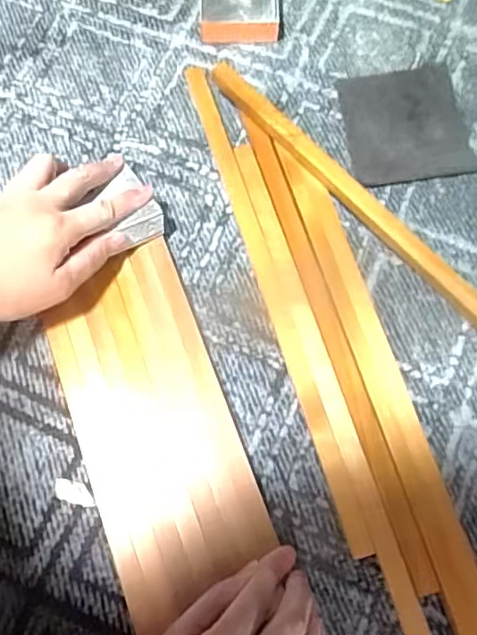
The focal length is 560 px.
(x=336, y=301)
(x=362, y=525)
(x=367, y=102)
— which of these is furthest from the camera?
(x=367, y=102)

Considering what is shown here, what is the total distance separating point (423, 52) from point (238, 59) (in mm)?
169

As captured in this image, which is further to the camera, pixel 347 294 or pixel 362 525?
pixel 347 294

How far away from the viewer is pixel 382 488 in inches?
14.82

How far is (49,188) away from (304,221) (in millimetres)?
194

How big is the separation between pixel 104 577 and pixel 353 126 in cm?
40.4

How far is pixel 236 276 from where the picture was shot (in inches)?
17.59

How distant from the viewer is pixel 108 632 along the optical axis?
0.364 m

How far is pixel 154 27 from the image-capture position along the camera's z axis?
52.0 cm

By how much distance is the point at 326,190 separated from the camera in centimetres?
44.6

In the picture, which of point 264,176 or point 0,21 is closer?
point 264,176

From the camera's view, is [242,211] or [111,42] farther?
[111,42]

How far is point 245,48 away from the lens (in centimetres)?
51.4

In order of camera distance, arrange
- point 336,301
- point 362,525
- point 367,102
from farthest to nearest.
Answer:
point 367,102 > point 336,301 > point 362,525

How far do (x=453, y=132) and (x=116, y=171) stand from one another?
285 mm

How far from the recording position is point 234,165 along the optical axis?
1.544ft

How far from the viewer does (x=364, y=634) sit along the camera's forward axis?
36.5 cm

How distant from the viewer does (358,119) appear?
1.575 ft

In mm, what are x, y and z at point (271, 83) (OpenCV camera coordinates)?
(29, -209, 499)

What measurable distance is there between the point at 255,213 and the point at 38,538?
0.956 feet

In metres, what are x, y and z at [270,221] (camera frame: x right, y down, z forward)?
(0.026, -0.078, 0.453)

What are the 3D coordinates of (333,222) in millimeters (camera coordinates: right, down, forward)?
(75, -75, 440)

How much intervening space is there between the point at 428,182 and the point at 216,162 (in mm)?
177
